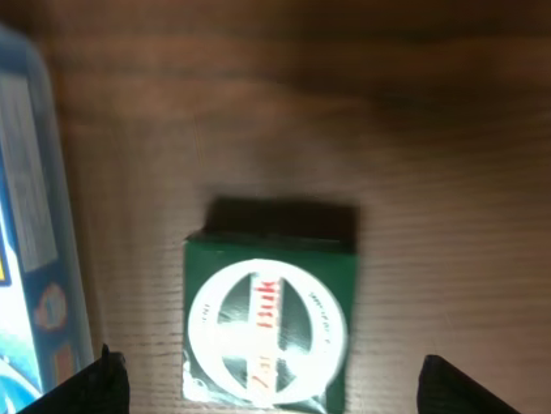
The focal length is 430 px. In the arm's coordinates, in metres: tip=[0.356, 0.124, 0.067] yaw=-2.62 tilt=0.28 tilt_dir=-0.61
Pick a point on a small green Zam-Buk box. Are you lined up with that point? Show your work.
Small green Zam-Buk box: at (269, 285)
Where the gripper would land: (291, 305)
Offset right in the picture ≈ -0.008 m
Offset up in the picture ≈ 0.007 m
Picture right, in the arm's axes = (cos(yaw), sin(yaw)) = (cos(-2.62), sin(-2.62)) = (-0.867, -0.498)
Picture up, in the arm's axes = (-sin(yaw), cos(yaw)) = (0.498, -0.867)
Move = offset right * picture right + offset up * picture up = -0.008 * (-0.867, -0.498) + 0.007 * (0.498, -0.867) = (0.010, -0.002) m
Target = tip + move = (0.356, 0.124) + (0.010, -0.002) = (0.366, 0.122) m
Distance to move = sqrt(0.010^2 + (-0.002)^2) = 0.010 m
Lined up (within 0.02 m)? 0.010 < 0.02, so yes
